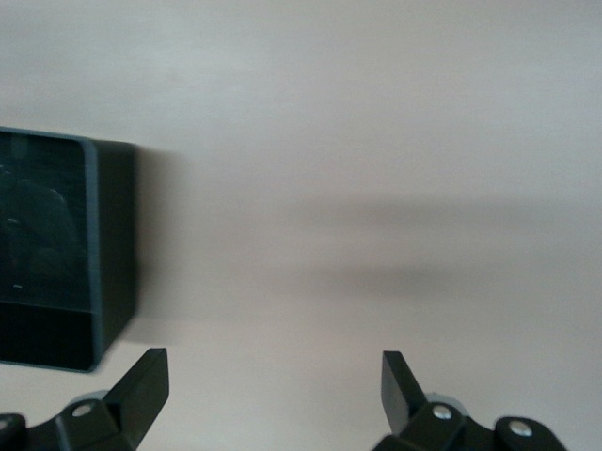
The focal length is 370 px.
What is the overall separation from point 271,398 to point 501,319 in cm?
31.5

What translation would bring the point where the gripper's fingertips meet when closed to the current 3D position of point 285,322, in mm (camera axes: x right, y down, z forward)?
(-12, 62, 299)

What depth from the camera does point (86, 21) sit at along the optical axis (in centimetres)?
39.0

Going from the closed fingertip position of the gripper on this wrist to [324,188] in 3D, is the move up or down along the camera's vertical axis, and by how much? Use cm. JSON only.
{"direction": "up", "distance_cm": 10.4}

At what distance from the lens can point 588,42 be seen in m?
0.37

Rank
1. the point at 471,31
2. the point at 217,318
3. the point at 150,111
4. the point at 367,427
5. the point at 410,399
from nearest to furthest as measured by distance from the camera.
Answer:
the point at 410,399
the point at 471,31
the point at 150,111
the point at 217,318
the point at 367,427

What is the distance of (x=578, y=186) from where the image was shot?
0.41 meters

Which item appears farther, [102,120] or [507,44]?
[102,120]

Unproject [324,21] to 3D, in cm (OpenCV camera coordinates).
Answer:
(2.3, -21.6, 37.9)

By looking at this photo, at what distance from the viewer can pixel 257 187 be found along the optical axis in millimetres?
424

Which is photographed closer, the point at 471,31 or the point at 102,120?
the point at 471,31

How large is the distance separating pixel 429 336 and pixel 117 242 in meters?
0.39

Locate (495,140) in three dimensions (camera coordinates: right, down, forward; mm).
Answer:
(212, -96, 399)

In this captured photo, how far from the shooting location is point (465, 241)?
1.401 ft

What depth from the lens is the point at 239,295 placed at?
457 mm

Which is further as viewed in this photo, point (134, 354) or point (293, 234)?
point (134, 354)

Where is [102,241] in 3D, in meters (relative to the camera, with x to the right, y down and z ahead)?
(-0.193, 0.014, 0.346)

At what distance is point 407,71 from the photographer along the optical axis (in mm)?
387

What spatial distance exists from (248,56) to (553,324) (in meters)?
0.48

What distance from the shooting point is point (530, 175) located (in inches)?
16.00

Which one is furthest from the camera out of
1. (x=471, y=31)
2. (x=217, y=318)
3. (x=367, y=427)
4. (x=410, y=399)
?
(x=367, y=427)

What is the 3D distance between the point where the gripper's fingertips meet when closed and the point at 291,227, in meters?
0.28

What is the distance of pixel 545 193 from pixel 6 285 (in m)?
0.66

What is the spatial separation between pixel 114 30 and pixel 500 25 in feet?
1.34

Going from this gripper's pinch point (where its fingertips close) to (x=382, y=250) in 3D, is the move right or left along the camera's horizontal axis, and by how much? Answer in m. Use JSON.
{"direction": "right", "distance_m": 0.105}

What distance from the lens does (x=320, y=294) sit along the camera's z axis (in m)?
0.45

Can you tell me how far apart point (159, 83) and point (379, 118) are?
0.810ft
